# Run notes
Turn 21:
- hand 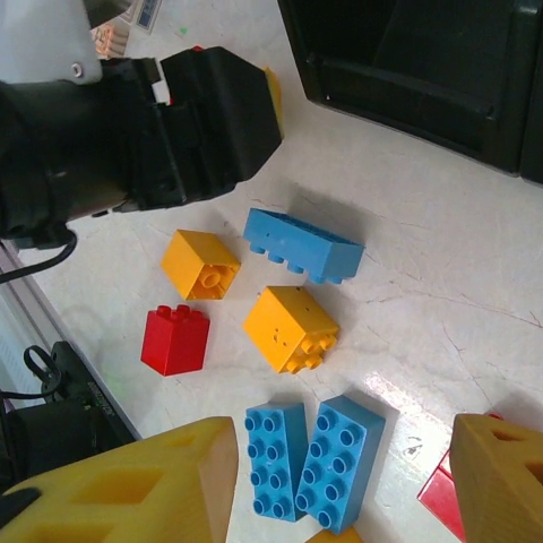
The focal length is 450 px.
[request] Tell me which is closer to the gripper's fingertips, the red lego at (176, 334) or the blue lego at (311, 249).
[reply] blue lego
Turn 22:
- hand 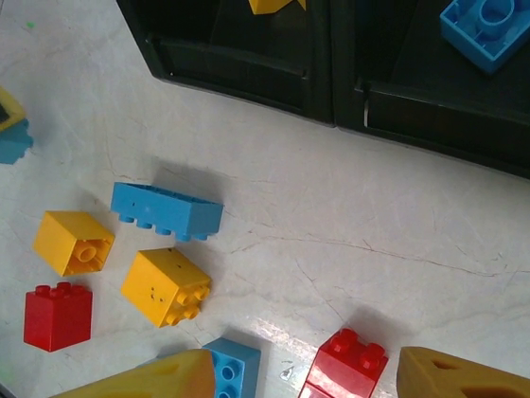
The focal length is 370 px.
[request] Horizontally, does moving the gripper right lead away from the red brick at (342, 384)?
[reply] nope
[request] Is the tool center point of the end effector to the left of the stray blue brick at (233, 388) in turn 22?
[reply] nope
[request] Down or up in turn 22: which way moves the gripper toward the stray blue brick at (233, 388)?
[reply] down
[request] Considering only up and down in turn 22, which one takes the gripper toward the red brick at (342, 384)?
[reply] down
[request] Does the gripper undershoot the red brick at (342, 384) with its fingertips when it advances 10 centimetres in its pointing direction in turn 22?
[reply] nope
